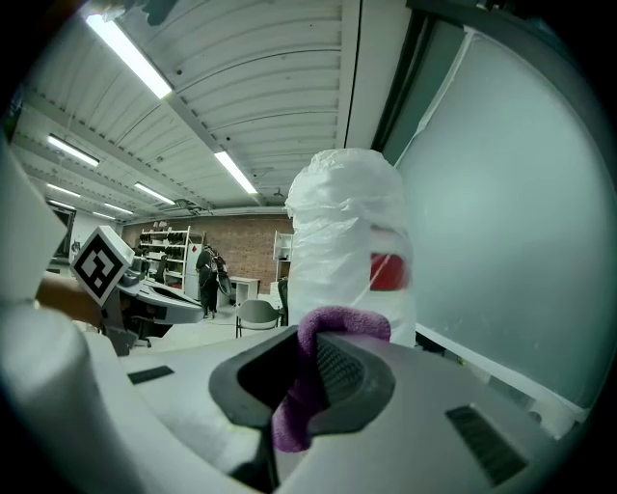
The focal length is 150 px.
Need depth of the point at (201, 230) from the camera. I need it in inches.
151.8 in.
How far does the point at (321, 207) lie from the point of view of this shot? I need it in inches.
8.5 in.
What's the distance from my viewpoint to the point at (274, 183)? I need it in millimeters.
2960 mm.
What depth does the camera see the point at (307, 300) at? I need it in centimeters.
22.5 cm.
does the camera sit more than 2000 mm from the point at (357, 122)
No.
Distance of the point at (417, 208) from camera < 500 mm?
No.
